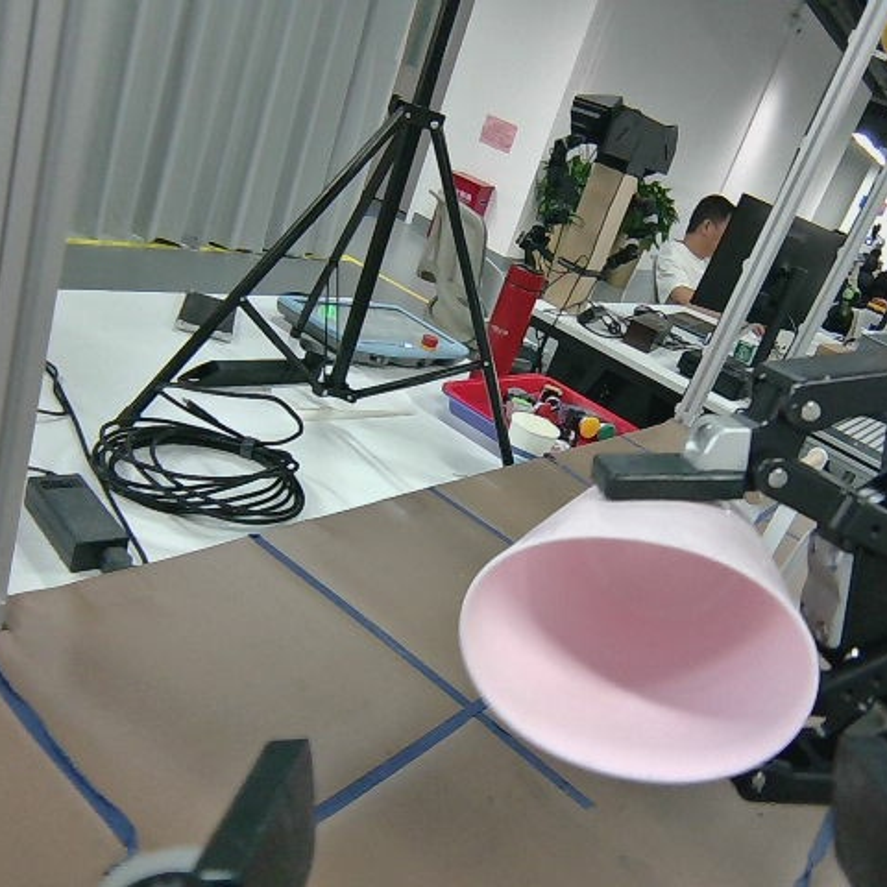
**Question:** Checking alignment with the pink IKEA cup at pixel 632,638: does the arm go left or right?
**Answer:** right

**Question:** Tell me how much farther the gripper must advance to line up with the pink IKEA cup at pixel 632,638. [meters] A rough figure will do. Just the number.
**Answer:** 0.09

